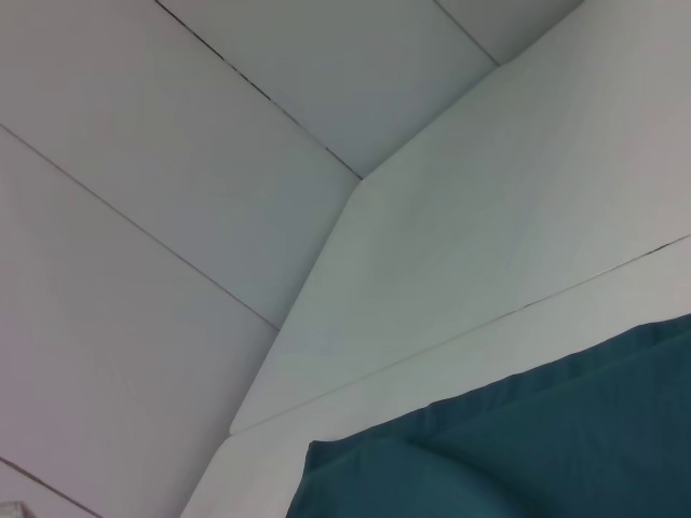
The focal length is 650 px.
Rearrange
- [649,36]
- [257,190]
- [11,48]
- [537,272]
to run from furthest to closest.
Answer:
[257,190]
[11,48]
[649,36]
[537,272]

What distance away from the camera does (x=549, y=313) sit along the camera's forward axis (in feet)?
1.641

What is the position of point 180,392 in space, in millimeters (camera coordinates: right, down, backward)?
(-258, 197, -994)

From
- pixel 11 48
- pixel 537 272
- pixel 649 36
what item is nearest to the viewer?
pixel 537 272

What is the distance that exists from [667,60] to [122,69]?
854mm

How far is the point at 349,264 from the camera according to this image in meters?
1.030

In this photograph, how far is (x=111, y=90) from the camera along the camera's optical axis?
1093 mm

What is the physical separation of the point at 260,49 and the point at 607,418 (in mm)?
971

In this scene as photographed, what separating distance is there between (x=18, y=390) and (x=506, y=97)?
771 mm

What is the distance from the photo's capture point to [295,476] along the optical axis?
68.2cm

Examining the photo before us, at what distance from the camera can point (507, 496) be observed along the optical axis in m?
0.399

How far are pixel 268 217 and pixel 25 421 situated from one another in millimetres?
522

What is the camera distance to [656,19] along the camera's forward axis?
0.689m

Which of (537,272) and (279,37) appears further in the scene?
(279,37)

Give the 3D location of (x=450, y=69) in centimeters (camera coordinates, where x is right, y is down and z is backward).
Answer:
(16.3, -31.8, -108.3)

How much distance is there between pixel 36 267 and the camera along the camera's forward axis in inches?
36.86

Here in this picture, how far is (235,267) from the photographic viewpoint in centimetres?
112.5

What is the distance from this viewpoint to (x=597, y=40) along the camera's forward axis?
31.06 inches

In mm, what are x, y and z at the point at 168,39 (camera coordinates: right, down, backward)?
(-325, -396, -1171)

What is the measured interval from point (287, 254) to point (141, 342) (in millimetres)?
319

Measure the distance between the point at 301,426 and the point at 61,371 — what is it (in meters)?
0.375

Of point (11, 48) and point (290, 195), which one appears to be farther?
point (290, 195)

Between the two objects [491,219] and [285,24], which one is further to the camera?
[285,24]
